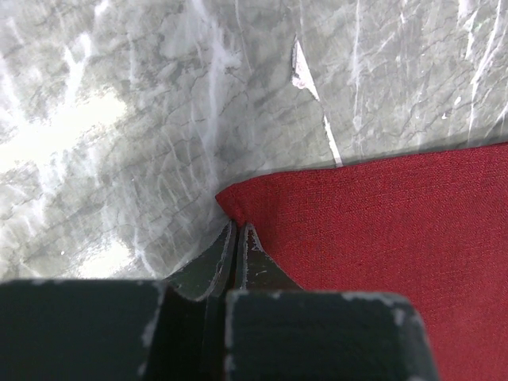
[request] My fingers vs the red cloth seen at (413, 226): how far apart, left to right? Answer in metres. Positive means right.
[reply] 0.101
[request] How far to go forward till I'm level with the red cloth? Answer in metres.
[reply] 0.021
